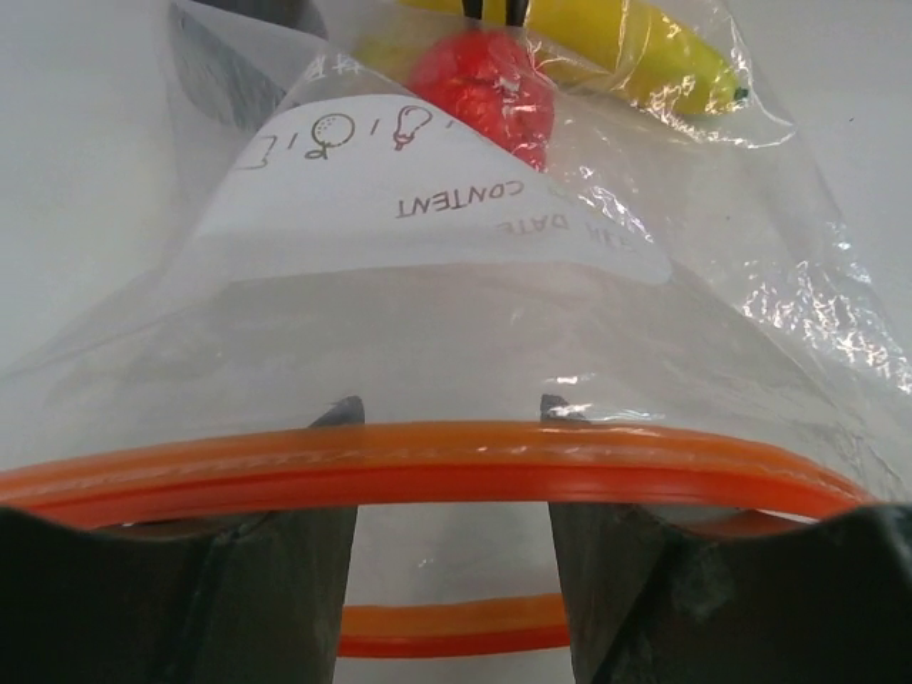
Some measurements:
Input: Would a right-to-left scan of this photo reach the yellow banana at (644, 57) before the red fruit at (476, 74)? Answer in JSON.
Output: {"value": "yes"}
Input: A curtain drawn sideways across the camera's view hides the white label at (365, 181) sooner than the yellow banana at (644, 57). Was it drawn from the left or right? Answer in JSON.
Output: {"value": "left"}
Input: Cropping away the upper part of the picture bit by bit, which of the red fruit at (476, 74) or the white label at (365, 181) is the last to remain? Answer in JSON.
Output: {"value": "the white label"}
